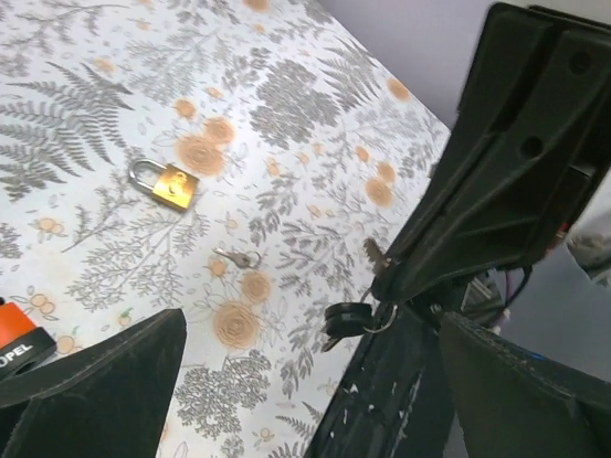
Q: Quick one: tapping the orange padlock located at [3, 337] to move it farther from the brass padlock located at [165, 183]. left or right side, as seen in the image?
A: Right
Q: Seen by the camera, which item is not farther right, the orange padlock located at [3, 337] or the loose key located at [235, 259]?
A: The orange padlock
Q: Which fits the blank to make this false, farther from or closer to: 'the loose key located at [235, 259] is ___ the camera than the orange padlock located at [3, 337]'?
A: Closer to
Q: Suppose you tipped the photo onto its side so its top edge faced right. Which of the loose key located at [235, 259] or the brass padlock located at [165, 183] would sit nearer the right edge?
A: The brass padlock
